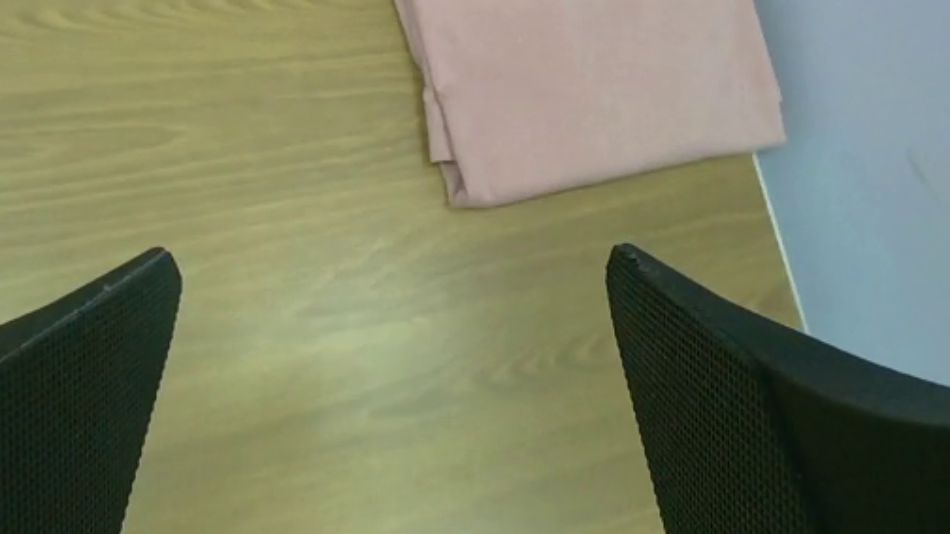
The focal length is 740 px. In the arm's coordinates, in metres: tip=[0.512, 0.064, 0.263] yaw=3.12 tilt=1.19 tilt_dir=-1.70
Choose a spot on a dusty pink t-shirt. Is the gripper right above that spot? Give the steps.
Dusty pink t-shirt: pixel (583, 14)
Going straight down, the gripper lands at: (280, 346)
Gap right in the image: about 0.176 m
Gap up in the image: about 0.203 m
Image right, in the arm's axes = (cos(yaw), sin(yaw)) = (cos(3.12), sin(3.12)) = (-1.000, 0.022)
Image up, in the arm's axes = (-sin(yaw), cos(yaw)) = (-0.022, -1.000)
Move = gap right * image right + gap up * image up = 0.176 * (-1.000, 0.022) + 0.203 * (-0.022, -1.000) = (-0.180, -0.199) m
Target = tip + move = (0.512, 0.064) + (-0.180, -0.199) = (0.332, -0.135) m
Distance to move = sqrt((-0.180)^2 + (-0.199)^2) = 0.268 m
Lined up (within 0.02 m)? 0.268 >= 0.02, so no
